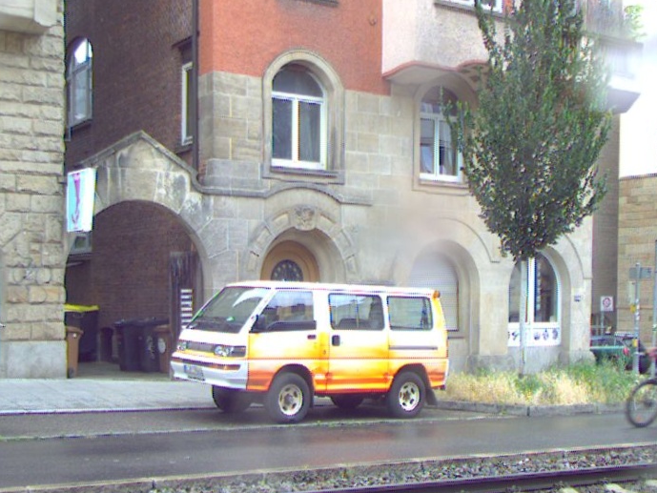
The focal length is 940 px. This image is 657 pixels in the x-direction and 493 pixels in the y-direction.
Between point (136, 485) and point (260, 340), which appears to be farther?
point (260, 340)

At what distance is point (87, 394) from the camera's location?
13.9 m

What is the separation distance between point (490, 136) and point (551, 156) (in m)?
1.10

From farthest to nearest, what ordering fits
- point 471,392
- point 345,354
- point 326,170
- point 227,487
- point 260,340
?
point 326,170 → point 471,392 → point 345,354 → point 260,340 → point 227,487

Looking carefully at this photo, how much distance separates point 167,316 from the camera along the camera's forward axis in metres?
17.7

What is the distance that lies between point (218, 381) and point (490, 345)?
10.2m

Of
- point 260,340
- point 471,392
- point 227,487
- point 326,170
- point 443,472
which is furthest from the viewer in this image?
point 326,170

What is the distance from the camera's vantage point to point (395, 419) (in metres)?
14.2

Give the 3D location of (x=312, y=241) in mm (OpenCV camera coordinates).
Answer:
(-369, -80, 19667)

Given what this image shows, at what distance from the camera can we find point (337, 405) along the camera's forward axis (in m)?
14.5

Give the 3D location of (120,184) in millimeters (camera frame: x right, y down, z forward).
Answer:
(-3764, -1074, 16738)

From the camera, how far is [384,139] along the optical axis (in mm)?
20481

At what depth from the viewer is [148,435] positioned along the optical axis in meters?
10.8

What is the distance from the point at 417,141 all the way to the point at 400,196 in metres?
4.24

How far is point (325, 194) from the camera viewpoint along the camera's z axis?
64.0 feet

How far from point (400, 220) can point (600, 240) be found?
95.4ft

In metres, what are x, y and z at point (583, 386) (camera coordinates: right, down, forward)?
(4.51, 2.44, 17.22)

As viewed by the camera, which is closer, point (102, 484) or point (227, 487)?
point (102, 484)

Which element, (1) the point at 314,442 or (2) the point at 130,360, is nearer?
(1) the point at 314,442

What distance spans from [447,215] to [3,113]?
1018 cm

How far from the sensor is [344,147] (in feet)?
65.0

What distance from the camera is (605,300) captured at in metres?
40.6

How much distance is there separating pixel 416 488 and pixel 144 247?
41.7ft
